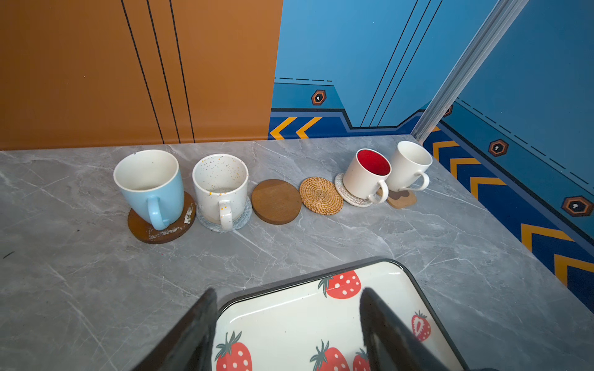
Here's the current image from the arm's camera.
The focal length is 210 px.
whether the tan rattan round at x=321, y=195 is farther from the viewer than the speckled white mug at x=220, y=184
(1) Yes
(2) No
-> 1
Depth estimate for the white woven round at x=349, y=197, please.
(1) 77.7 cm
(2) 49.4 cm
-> 2
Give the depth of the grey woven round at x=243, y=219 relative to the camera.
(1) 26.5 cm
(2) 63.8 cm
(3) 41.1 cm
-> 3
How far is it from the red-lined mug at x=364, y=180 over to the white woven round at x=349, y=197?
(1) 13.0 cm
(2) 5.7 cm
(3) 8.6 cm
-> 2
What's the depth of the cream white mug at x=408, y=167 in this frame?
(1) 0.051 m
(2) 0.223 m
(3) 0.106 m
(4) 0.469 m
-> 4
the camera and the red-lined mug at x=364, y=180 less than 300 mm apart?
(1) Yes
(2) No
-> 2
